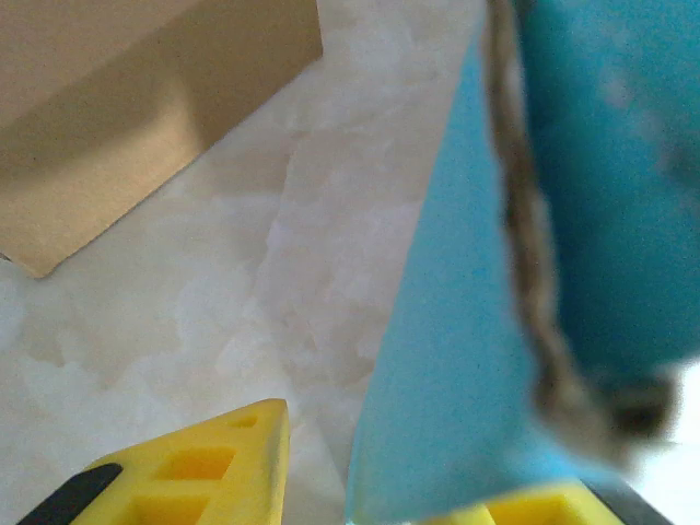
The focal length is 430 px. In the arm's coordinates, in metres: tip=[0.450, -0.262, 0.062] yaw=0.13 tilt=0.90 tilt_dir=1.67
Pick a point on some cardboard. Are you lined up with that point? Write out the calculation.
Cardboard: at (131, 109)
Where the gripper would land if lowered straight down: (339, 437)
Error right in the picture ≈ -0.070 m
Error up in the picture ≈ 0.094 m
Picture right, in the arm's axes = (cos(yaw), sin(yaw)) = (cos(0.13), sin(0.13)) = (0.992, 0.130)
Picture up, in the arm's axes = (-sin(yaw), cos(yaw)) = (-0.130, 0.992)
Move = error right × picture right + error up × picture up = -0.070 × (0.992, 0.130) + 0.094 × (-0.130, 0.992) = (-0.082, 0.084) m
Target = tip + move = (0.450, -0.262) + (-0.082, 0.084) = (0.368, -0.178) m
Length of the move = √((-0.082)² + 0.084²) = 0.117 m
Lined up (within 0.02 m)? 0.117 ≥ 0.02, so no
